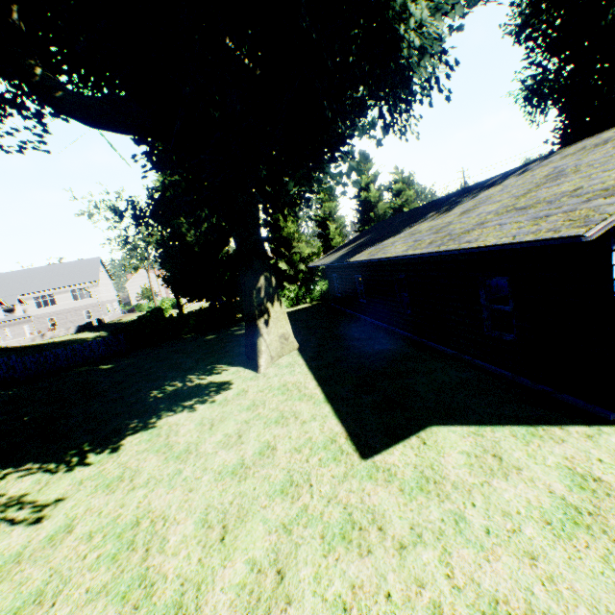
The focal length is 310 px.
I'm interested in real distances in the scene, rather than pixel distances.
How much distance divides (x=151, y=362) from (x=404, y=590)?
1816cm

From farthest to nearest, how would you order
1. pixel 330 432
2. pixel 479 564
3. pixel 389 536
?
pixel 330 432 → pixel 389 536 → pixel 479 564

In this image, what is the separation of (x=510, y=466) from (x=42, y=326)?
63.3 m

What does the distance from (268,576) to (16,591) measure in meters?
4.04

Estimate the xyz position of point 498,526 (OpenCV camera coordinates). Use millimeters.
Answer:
(2578, 2955, 4156)

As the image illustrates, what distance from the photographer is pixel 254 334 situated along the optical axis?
1351 cm

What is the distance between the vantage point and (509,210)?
7.07m

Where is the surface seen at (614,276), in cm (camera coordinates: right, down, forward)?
(509, -52, 510)

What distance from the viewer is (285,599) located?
3803mm

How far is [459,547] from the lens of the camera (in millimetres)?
3986

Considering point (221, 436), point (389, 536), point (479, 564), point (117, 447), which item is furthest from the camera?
point (117, 447)

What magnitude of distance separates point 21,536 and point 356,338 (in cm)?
1191

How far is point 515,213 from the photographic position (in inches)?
261

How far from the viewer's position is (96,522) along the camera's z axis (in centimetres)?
585

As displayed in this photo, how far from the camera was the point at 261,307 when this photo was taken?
13.4 metres

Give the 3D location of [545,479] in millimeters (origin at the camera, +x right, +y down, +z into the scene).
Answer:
(3662, 2641, 4734)

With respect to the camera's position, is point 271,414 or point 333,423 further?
point 271,414

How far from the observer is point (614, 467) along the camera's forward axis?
4680mm

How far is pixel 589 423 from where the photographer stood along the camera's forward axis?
5.73 m

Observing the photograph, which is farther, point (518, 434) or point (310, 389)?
point (310, 389)

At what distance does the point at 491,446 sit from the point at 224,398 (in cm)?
798

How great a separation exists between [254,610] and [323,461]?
2.72m

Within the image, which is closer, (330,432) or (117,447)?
(330,432)
